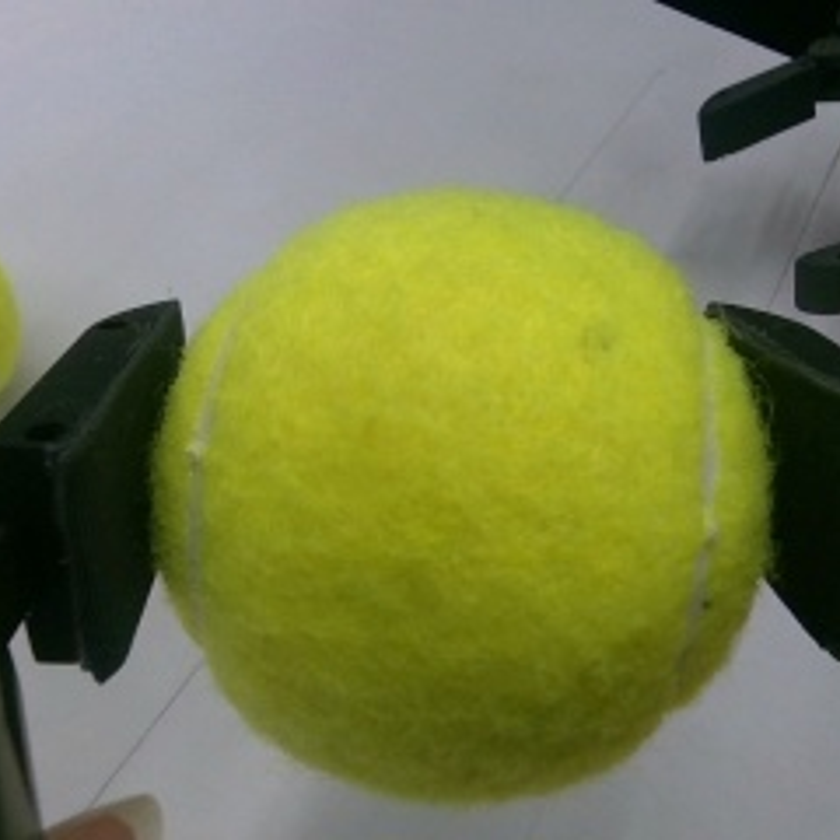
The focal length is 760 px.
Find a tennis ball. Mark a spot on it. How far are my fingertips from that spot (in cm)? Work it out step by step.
Where the fingertips would meet: at (425, 387), depth ≈ 10.8 cm
Tennis ball: at (460, 460), depth ≈ 7.2 cm
Forward = object depth - fingertip depth = 7.2 - 10.8 = -3.6 cm
Right of the fingertips ≈ 0.2 cm
Down from the fingertips ≈ 0.8 cm
Straight-line distance = √(forward² + right² + down²) = √((-3.6)² + 0.2² + 0.8²) = 3.7 cm
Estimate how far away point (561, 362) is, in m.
0.075
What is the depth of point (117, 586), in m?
0.085
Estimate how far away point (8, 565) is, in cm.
7.8
